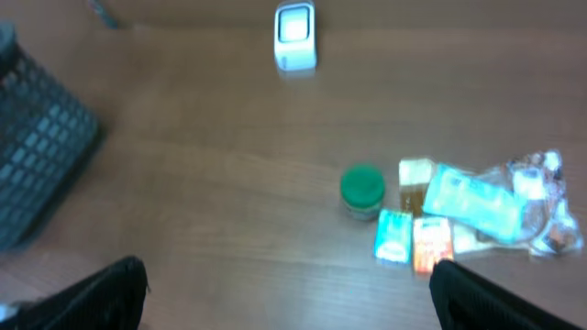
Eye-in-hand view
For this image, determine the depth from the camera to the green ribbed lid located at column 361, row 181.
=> About 0.443 m from the camera.
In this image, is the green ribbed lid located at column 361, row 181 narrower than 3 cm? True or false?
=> false
